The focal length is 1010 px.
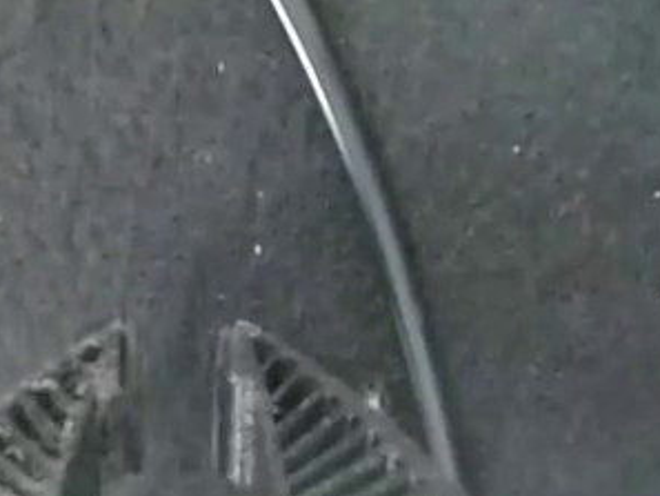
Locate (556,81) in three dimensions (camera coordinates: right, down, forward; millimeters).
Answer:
(28, -21, 129)

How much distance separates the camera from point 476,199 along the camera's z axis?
13.1cm

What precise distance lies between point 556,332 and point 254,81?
0.169ft

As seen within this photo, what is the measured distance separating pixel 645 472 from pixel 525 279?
3.3 centimetres

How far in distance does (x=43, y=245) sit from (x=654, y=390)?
8.3cm

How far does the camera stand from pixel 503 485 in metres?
0.141

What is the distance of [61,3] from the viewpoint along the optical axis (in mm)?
119

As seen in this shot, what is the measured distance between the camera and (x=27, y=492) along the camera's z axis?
3.77 inches

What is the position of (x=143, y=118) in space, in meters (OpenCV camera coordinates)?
(-0.023, -0.016, 0.124)

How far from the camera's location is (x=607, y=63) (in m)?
0.129

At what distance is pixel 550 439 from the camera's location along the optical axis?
14.1cm

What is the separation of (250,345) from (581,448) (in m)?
0.049

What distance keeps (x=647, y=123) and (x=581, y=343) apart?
30mm

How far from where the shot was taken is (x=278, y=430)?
10.8 cm

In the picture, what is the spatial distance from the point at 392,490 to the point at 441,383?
40 millimetres

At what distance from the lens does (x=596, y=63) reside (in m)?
0.129

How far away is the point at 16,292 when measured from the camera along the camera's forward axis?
0.127 meters

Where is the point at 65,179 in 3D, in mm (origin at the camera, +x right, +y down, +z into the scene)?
(-33, -9, 124)
